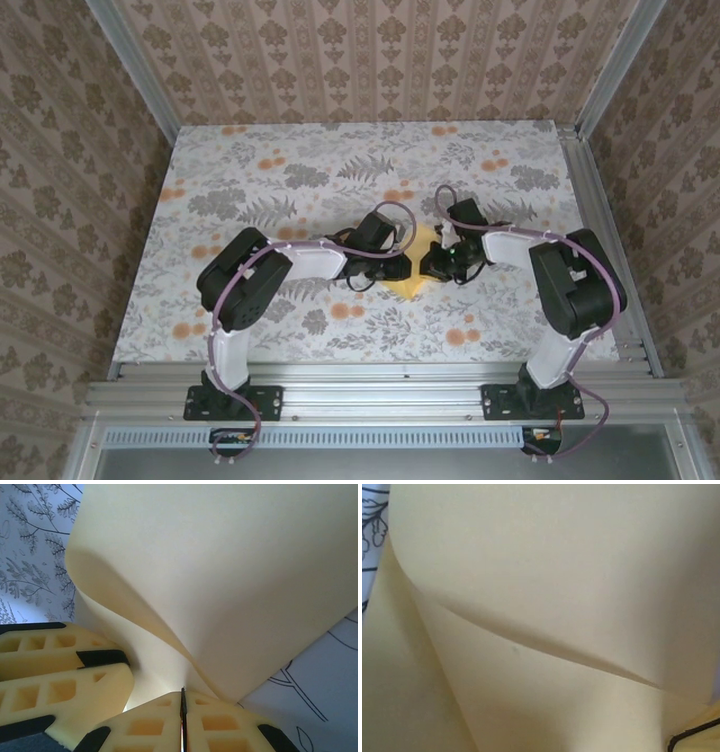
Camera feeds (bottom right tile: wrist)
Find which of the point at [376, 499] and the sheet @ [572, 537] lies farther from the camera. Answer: sheet @ [572, 537]
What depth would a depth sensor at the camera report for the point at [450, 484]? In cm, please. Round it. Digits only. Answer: 8
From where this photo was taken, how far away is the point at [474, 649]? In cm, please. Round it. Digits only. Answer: 8
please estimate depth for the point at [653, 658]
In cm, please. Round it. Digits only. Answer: 11
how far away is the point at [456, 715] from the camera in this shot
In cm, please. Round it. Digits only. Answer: 8
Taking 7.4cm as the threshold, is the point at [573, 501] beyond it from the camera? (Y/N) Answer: Y
